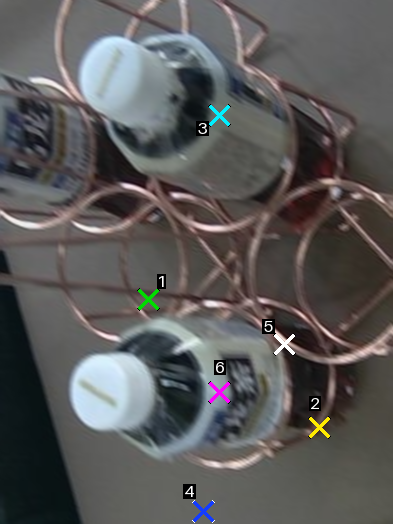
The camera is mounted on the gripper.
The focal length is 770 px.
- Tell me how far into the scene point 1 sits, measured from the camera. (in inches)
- About 22.1 in from the camera.
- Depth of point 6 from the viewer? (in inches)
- 13.8 in.
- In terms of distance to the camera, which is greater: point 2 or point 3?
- Probably point 2.
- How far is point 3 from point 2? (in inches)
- They're about 8.7 in apart.
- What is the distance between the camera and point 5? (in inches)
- It's about 16.6 in away.
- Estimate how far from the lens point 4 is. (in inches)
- Close to 21.4 in.
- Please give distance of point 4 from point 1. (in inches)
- Looks like 6.2 in.
